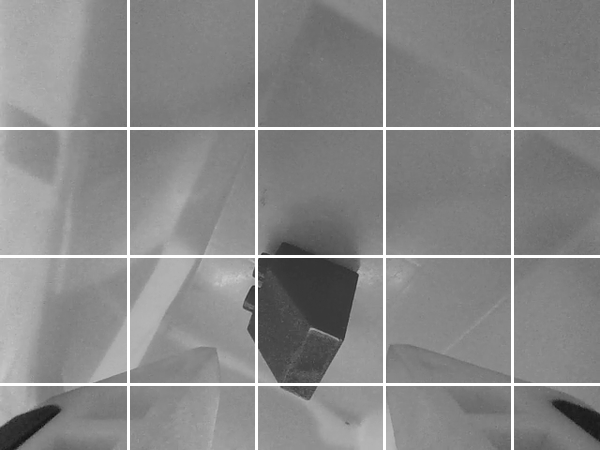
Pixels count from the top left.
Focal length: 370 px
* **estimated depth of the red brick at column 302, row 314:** 97 mm
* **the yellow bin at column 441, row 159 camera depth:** 102 mm
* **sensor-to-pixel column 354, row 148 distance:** 105 mm
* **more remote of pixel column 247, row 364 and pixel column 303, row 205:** pixel column 247, row 364
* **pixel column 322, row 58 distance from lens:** 96 mm
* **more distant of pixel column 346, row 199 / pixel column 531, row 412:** pixel column 346, row 199
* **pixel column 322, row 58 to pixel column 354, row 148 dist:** 26 mm
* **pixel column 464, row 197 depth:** 106 mm
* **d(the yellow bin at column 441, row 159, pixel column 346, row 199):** 29 mm
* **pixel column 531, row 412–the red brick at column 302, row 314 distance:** 53 mm
